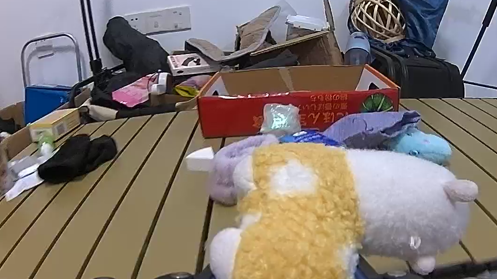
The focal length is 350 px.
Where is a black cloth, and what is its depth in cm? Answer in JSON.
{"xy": [79, 154], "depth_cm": 47.0}
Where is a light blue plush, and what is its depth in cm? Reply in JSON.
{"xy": [432, 148], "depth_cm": 43.3}
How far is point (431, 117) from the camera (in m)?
0.65
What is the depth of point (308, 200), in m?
0.14
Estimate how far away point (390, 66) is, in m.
0.76
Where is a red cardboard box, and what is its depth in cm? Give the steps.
Location: (325, 95)
Endpoints: (198, 105), (399, 91)
Size in pixels = sqrt((399 - 198)^2 + (105 - 91)^2) = 201 px
Physical size: about 33.0 cm
Depth = focal length * physical size / size in pixels = 350 * 33.0 / 201 = 57.5 cm
